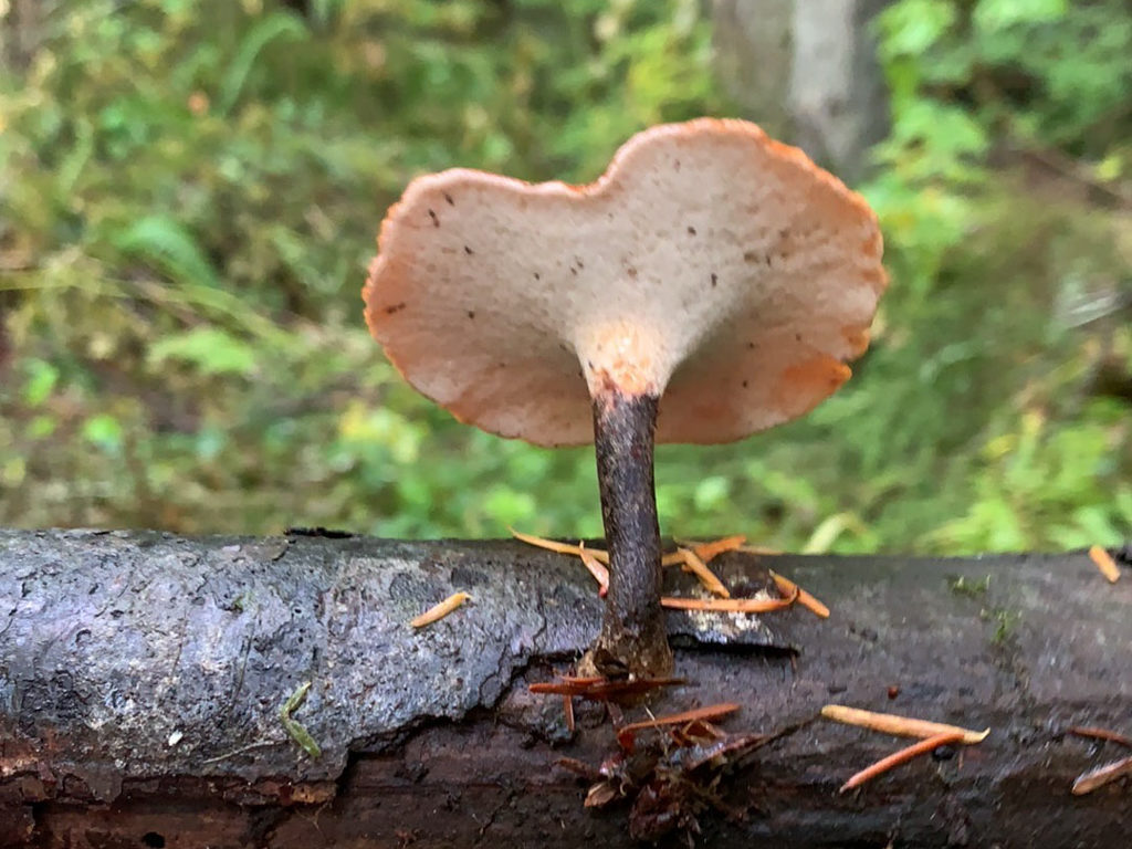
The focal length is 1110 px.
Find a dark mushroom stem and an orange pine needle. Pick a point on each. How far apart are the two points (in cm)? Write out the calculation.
Dark mushroom stem: pixel (629, 537), depth ≈ 12.0 cm
Orange pine needle: pixel (898, 723), depth ≈ 11.2 cm
Offset in the image plane ≈ 3.2 cm
Depth offset = 12.0 − 11.2 = 0.8 cm
Distance = √(offset in the image plane² + depth offset²) = √(3.2² + 0.8²) = 3.3 cm
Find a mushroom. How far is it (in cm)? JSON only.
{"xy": [630, 317], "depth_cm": 12.9}
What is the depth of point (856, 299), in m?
0.133
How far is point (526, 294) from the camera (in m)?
0.131
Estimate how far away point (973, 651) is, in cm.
11.8
